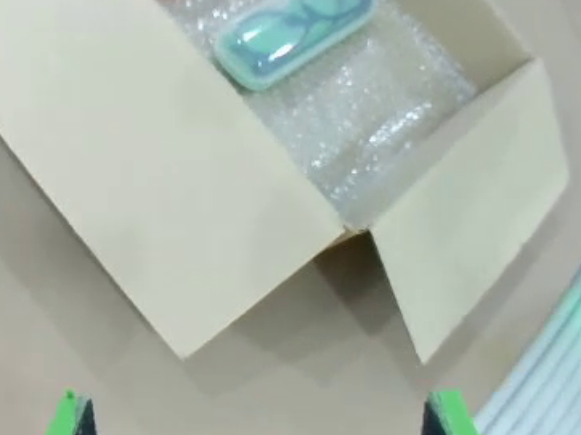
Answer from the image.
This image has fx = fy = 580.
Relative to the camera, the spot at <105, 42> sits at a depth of 0.338 metres.
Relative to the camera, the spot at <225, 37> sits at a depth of 0.445 metres.
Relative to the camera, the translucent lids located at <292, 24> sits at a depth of 0.455 metres.
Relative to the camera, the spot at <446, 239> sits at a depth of 0.390 metres.
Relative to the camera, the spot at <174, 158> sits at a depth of 0.340 metres.
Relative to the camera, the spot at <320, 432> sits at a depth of 0.417 metres.
